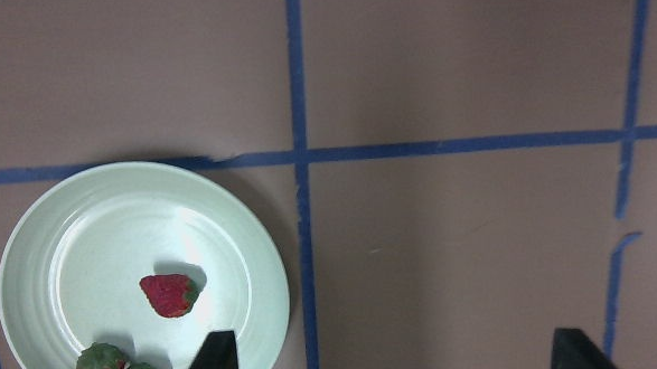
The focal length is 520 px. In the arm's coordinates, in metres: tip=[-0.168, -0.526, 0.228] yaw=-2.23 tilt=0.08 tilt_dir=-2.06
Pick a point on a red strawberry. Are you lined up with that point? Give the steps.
Red strawberry: pixel (102, 362)
Going straight down, the gripper lands at: (353, 208)
Offset right in the picture ≈ -0.179 m
Offset up in the picture ≈ -0.101 m
Picture right, in the arm's axes = (cos(yaw), sin(yaw)) = (cos(-2.23), sin(-2.23)) = (-0.612, -0.790)
Picture up, in the arm's axes = (-sin(yaw), cos(yaw)) = (0.790, -0.612)
Move = offset right · picture right + offset up · picture up = -0.179 · (-0.612, -0.790) + (-0.101) · (0.790, -0.612) = (0.030, 0.203) m
Target = tip + move = (-0.168, -0.526) + (0.030, 0.203) = (-0.138, -0.323) m
Length of the move = √(0.030² + 0.203²) = 0.205 m
Lined up (within 0.02 m)? 0.205 ≥ 0.02, so no
